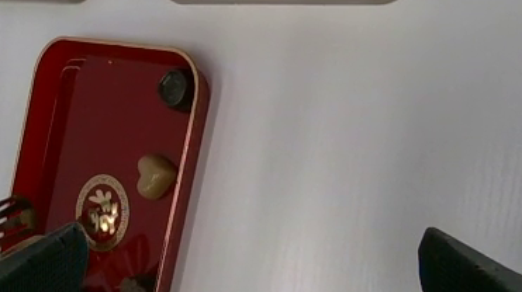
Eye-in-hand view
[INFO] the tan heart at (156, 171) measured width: 24 millimeters
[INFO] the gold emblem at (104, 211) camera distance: 392 millimeters
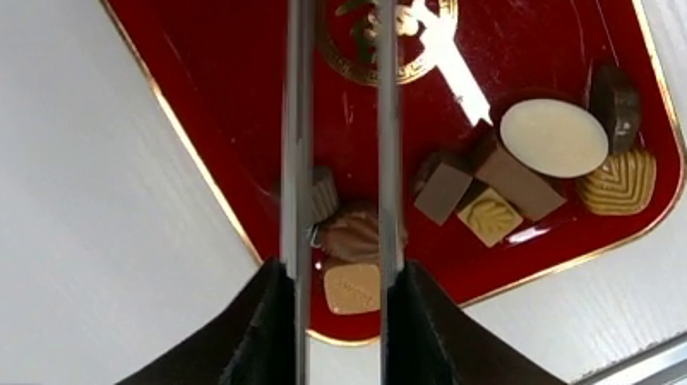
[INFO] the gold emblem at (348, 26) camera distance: 249 millimeters
